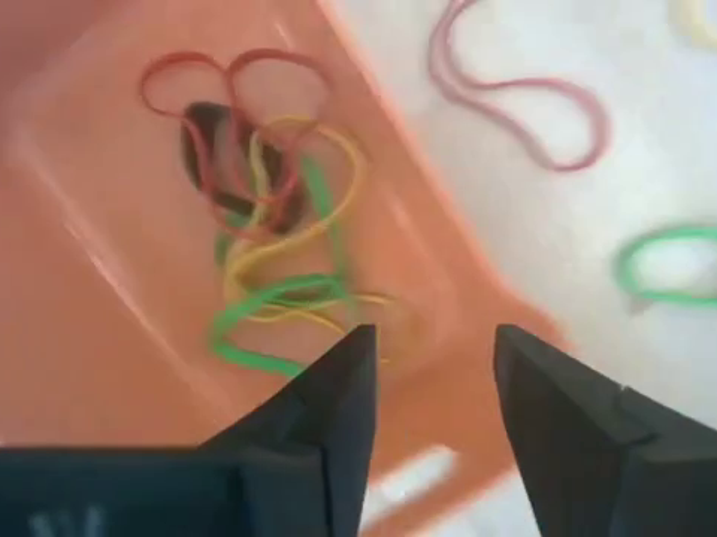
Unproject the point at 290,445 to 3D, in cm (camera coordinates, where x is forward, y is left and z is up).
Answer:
(5.9, 0.8, -2.1)

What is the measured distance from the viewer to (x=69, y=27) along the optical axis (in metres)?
0.173

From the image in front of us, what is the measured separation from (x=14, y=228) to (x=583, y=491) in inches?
7.58

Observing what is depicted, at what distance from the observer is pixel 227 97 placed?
18.5 centimetres

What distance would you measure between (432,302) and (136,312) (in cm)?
12.1

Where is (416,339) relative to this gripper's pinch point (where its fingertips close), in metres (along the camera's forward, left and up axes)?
(0.097, -0.009, -0.012)

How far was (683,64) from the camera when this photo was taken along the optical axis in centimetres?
19.1

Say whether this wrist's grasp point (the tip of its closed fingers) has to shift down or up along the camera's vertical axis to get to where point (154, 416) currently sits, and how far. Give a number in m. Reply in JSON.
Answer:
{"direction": "down", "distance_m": 0.037}

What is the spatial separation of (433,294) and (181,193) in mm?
109

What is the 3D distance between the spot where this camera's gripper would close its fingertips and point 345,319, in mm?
97

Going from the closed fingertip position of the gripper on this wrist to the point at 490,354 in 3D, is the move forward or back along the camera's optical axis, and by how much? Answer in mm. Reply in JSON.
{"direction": "forward", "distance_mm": 95}

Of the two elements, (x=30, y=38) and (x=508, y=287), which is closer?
(x=30, y=38)

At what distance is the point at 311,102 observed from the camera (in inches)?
7.41

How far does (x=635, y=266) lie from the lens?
207 mm

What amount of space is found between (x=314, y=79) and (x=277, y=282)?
0.265ft

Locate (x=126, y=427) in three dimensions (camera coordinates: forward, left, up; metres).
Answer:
(0.171, 0.080, -0.055)

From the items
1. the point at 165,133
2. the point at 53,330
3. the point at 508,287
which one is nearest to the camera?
the point at 53,330

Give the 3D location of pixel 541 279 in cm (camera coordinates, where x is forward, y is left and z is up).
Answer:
(20.7, -8.0, -0.5)

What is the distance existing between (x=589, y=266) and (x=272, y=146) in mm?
142

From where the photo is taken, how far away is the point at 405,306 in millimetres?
204

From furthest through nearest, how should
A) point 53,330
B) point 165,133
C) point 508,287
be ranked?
point 508,287, point 165,133, point 53,330

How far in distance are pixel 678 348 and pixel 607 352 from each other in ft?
0.114

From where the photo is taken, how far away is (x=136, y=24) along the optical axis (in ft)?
0.581

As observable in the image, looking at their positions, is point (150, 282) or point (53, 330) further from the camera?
point (150, 282)

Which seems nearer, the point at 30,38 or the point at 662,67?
the point at 30,38

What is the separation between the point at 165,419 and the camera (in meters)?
0.188

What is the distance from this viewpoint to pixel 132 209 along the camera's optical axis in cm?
19.3
